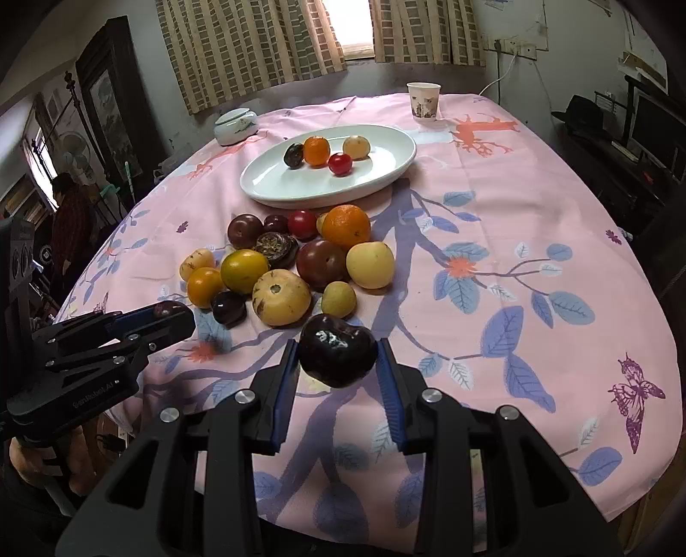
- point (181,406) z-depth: 0.151 m
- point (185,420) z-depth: 0.062 m
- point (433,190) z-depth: 0.286 m
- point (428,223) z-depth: 0.254 m
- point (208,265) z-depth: 0.248 m
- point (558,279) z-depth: 0.168 m
